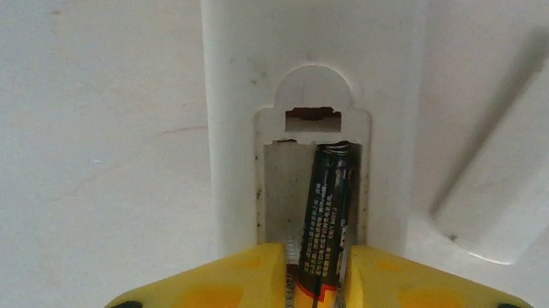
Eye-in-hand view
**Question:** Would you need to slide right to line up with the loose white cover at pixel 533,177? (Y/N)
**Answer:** Y

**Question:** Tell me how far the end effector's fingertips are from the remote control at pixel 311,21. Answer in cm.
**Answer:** Roughly 5.8 centimeters

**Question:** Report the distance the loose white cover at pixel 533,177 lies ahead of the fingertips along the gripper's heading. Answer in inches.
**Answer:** Roughly 0.4 inches

